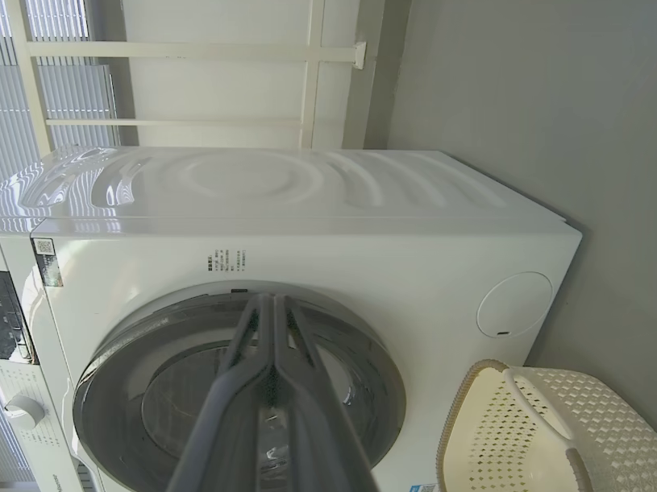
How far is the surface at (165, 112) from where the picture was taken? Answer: The surface at (165, 112) sits about 993 millimeters away.
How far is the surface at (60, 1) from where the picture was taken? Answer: The surface at (60, 1) sits about 801 millimeters away.
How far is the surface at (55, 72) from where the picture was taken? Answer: The surface at (55, 72) sits about 846 millimeters away.
